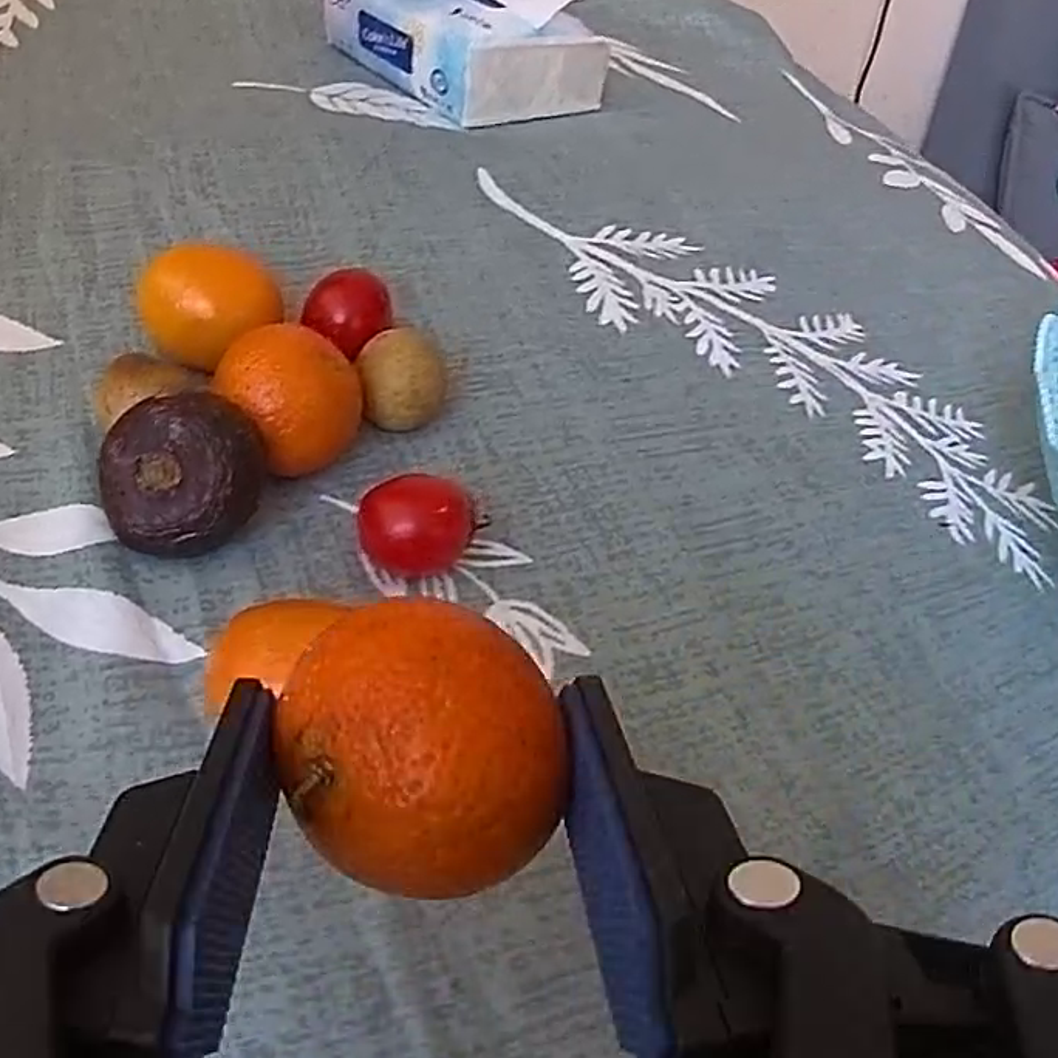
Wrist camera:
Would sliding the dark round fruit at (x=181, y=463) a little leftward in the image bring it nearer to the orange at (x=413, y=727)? No
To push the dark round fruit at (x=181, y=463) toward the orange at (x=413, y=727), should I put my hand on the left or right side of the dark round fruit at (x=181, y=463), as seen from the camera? Left
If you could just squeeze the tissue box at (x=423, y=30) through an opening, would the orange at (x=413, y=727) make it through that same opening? Yes
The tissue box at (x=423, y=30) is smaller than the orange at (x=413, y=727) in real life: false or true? False
